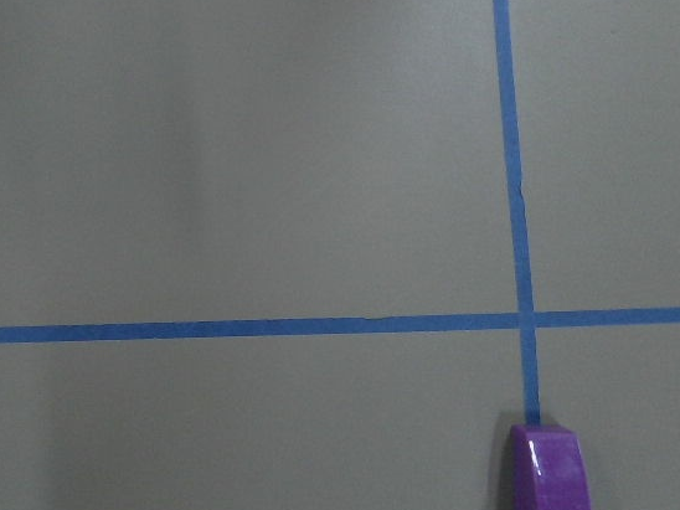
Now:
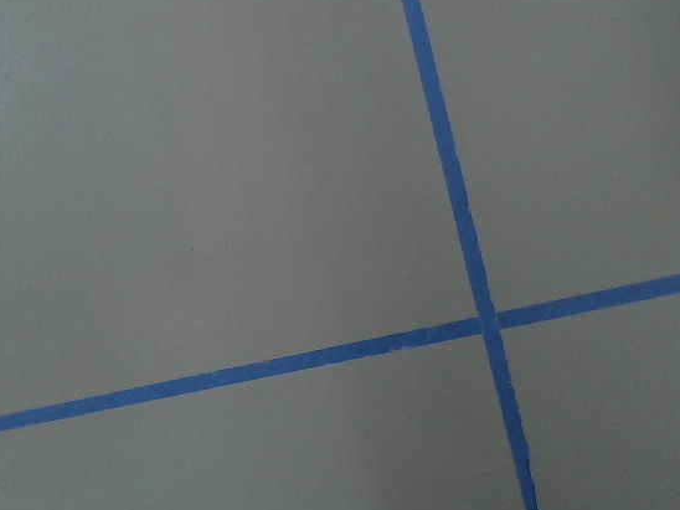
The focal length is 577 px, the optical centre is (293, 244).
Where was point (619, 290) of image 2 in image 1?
[5, 331]
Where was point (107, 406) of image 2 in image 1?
out of view
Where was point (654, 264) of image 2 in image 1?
[39, 314]
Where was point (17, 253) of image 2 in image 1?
out of view
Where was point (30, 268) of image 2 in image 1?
out of view
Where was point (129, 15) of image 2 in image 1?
out of view
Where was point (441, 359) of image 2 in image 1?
out of view
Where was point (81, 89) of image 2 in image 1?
out of view
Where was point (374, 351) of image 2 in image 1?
out of view
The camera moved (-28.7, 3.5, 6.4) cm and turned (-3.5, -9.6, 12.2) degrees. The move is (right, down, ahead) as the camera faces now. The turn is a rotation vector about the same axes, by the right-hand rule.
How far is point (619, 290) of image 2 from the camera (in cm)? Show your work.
In image 1: (5, 331)
Lens distortion: small
Corrected for the turn = (5, 331) rotated by (3.5, 9.6, -12.2) degrees = (138, 336)
Disparity in x = 138 − 619 = -481 px
Pixels from centre = 138 − 293 = -155 px
Depth = (focal length × move right − pixels from centre × move ahead) / disparity = (577 × (-28.7) − (-155) × 6.4) / (-481) = (-16559.9 − (-992)) / (-481) = -15567.9 / (-481) = 32.4 cm
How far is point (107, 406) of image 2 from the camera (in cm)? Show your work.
In image 1: out of view, so can't triangulate
Estimated depth ≈ 37.2 cm
